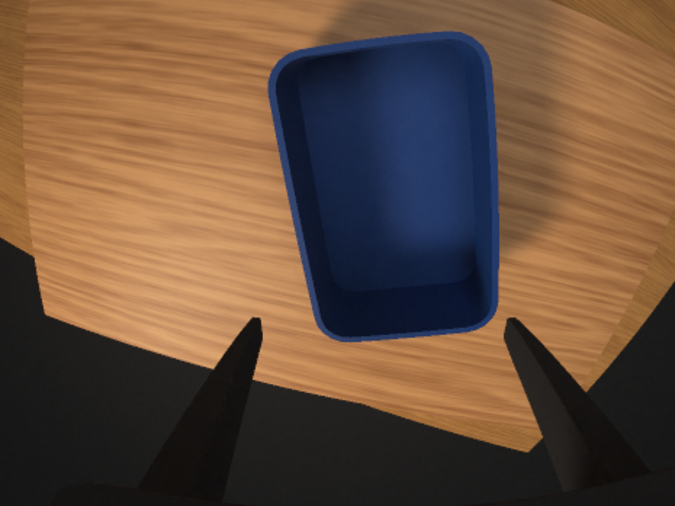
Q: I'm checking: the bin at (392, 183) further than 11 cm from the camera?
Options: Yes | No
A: Yes
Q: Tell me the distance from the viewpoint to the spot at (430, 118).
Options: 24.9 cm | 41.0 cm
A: 24.9 cm
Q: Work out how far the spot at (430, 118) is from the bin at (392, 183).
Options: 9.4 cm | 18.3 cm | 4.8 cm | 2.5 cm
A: 4.8 cm
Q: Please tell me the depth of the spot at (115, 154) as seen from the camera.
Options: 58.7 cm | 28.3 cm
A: 28.3 cm
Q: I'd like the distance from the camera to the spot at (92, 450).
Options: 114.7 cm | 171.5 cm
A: 171.5 cm
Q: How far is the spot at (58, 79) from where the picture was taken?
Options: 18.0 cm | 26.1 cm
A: 26.1 cm
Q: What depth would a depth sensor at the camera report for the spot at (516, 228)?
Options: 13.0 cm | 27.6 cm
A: 27.6 cm
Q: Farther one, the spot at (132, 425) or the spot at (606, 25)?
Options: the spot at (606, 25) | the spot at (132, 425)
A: the spot at (132, 425)
